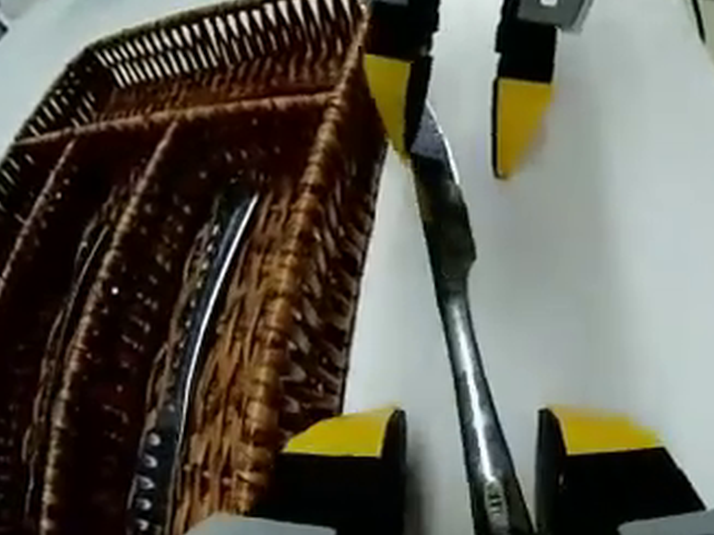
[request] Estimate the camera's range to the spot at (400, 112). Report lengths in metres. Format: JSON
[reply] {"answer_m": 0.178}
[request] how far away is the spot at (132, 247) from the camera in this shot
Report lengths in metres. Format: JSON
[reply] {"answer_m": 0.173}
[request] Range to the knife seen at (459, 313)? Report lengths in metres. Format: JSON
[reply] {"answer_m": 0.163}
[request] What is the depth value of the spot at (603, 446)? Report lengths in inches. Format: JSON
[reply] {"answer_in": 3.3}
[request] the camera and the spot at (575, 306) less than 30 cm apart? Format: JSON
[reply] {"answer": true}
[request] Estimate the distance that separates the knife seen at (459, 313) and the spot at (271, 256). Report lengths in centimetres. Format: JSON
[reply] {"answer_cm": 8.2}
